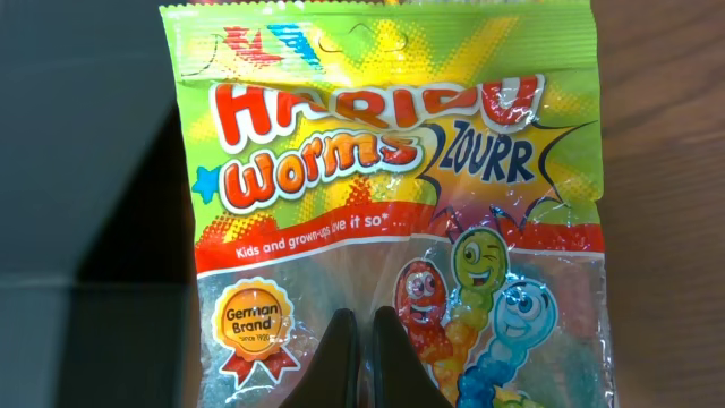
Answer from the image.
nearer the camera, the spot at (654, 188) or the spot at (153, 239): The spot at (654, 188)
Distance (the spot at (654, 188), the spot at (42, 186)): 0.396 m
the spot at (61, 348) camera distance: 0.235 m
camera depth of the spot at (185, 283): 0.232 m
